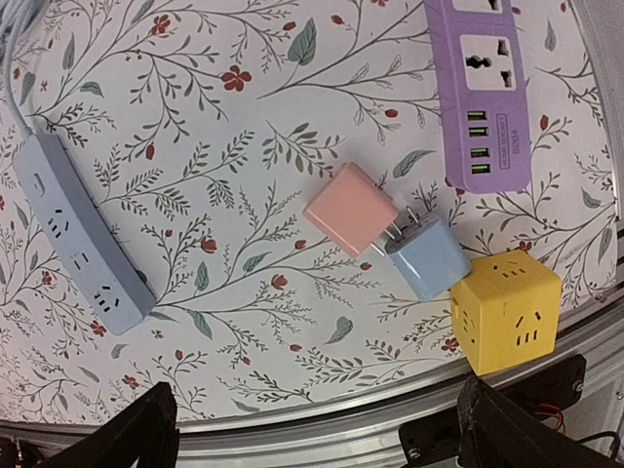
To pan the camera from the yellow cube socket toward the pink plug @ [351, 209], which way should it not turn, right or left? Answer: Right.
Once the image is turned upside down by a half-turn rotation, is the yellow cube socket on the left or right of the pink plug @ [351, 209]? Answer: Left.
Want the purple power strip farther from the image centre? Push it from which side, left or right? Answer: Left.
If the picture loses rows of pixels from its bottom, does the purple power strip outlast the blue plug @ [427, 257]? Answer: Yes.
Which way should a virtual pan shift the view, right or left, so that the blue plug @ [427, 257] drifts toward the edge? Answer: Left.
